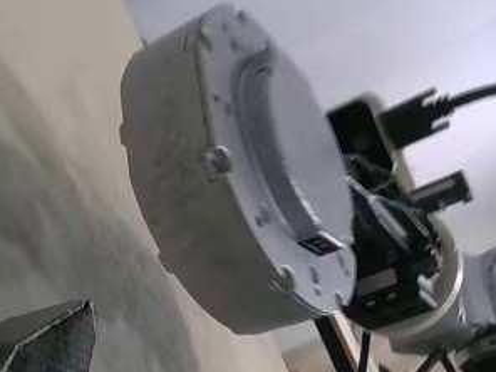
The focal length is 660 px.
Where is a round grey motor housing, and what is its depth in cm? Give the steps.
Position in the image: (238, 173)
Edge pixels: (182, 26), (294, 323)
Apparent span = sqrt((294 - 182)^2 + (323 - 26)^2) = 317 px
Real span ≈ 8.0 cm
Depth = focal length * real span / apparent span = 660 * 8.0 / 317 = 16.7 cm
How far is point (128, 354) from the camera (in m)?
0.315
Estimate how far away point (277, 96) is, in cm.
17.6
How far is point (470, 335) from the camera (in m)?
0.349
